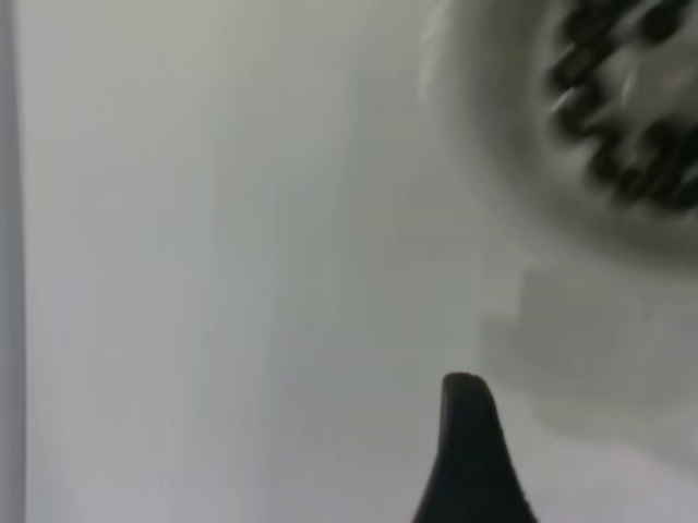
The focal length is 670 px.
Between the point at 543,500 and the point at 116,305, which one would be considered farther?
the point at 116,305

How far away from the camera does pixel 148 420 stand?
32.0 cm

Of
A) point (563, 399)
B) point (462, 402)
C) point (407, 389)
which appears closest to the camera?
point (462, 402)

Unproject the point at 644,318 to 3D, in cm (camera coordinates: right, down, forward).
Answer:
(8.7, 1.5, 20.5)

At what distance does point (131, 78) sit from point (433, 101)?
0.449 feet

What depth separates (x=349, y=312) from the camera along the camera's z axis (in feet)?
0.838

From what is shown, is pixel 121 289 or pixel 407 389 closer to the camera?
pixel 407 389

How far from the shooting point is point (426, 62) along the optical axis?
8.75 inches

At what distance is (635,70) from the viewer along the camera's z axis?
192mm

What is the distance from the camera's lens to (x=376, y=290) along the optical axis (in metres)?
0.248

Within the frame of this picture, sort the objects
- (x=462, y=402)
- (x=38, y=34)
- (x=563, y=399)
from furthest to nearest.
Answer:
(x=38, y=34) > (x=563, y=399) > (x=462, y=402)

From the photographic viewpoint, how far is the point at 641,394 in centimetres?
21.0

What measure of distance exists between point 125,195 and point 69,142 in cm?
3.9

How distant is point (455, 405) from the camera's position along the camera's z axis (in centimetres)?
11.1

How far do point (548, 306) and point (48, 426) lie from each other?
27.5 cm

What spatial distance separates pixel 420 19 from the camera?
0.221m

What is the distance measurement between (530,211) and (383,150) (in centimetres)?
5.6

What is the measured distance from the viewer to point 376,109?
0.768 ft

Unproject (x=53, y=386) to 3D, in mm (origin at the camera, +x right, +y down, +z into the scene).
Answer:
(-156, 61, 349)

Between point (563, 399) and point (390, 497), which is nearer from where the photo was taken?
point (563, 399)

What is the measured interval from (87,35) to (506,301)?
0.691 ft

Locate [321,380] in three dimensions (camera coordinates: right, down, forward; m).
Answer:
(-0.014, 0.045, 0.268)

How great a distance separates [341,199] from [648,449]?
0.133m
